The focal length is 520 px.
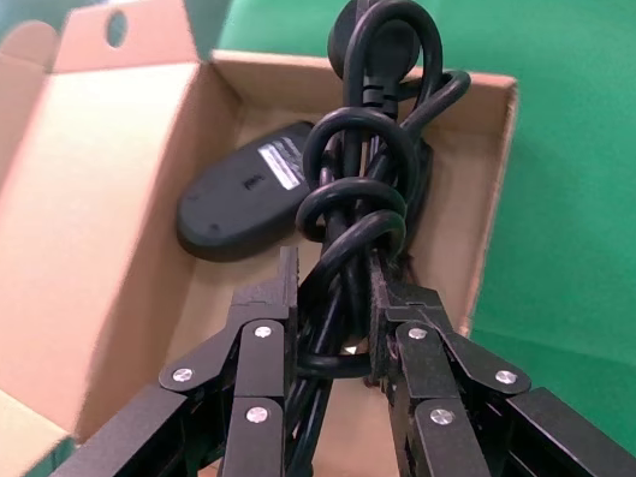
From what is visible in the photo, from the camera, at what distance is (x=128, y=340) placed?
290 millimetres

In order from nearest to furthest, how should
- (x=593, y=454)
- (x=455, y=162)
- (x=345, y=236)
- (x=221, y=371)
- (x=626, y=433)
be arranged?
1. (x=593, y=454)
2. (x=221, y=371)
3. (x=345, y=236)
4. (x=626, y=433)
5. (x=455, y=162)

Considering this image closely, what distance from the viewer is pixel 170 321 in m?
0.314

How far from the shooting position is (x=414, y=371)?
0.108 metres

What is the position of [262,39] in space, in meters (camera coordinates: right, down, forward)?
(-0.038, -0.135, 0.359)

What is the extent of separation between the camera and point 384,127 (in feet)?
0.515

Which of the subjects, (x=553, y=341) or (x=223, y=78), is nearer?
(x=553, y=341)

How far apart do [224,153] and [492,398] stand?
0.872 feet

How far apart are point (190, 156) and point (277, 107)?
0.214 ft

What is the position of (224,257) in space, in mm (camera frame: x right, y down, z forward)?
(-54, 11, 300)

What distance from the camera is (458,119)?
29.0cm

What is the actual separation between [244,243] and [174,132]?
78mm

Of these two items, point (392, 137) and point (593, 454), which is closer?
point (593, 454)

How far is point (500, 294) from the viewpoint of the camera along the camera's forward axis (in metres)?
0.275

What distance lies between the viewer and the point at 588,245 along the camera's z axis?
270 mm

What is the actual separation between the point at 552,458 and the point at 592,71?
10.20 inches

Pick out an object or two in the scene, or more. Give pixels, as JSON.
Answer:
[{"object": "power cord", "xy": [356, 198]}]

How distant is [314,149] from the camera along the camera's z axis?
6.48 inches
